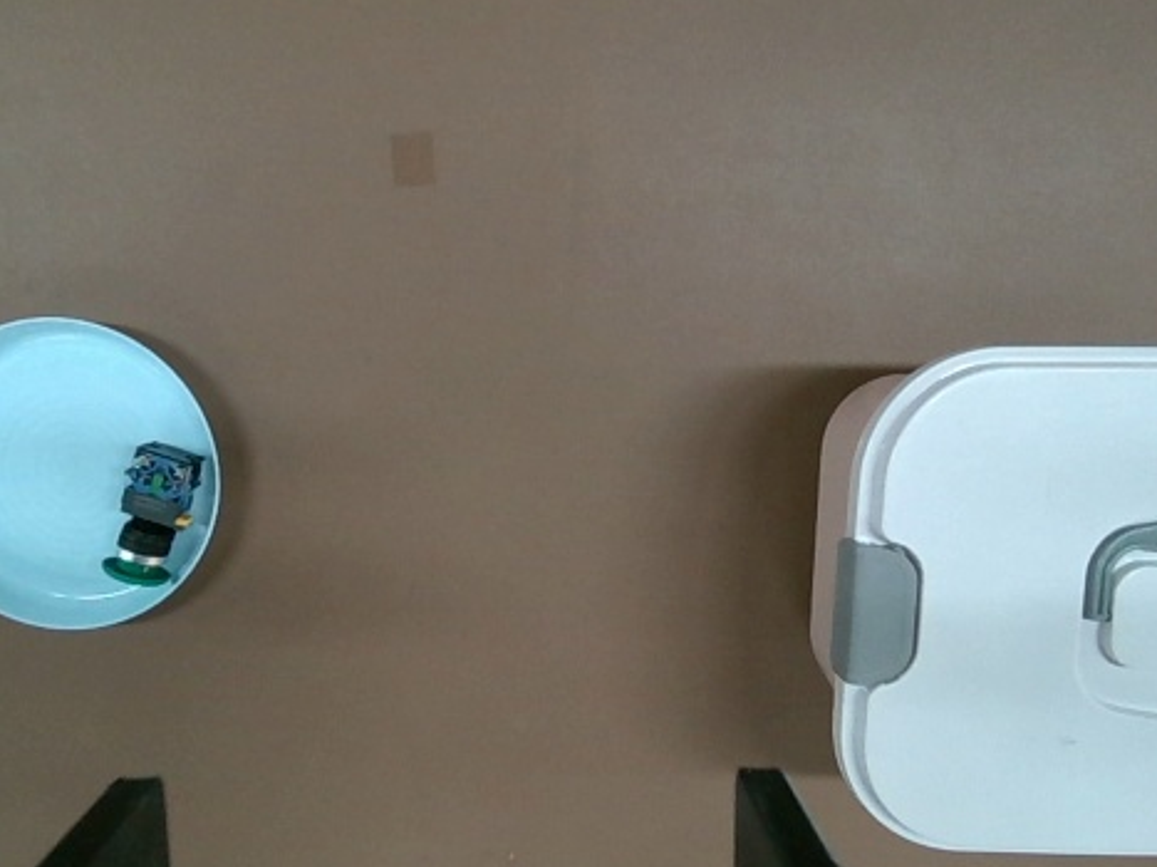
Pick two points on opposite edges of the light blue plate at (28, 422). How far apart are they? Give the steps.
Actual size ~ 18.3 cm
Opposite edges: (60, 320), (60, 627)
Apparent size = 627 - 320 = 307 px
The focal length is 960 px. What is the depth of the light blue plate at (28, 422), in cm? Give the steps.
Distance = focal length * actual size / apparent size = 960 * 18.3 / 307 = 57.2 cm
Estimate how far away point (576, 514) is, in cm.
57.9
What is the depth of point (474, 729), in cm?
59.8
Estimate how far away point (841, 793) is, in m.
0.60
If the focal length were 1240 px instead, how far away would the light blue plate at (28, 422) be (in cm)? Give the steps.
Distance = focal length * actual size / apparent size = 1240 * 18.3 / 307 = 73.9 cm
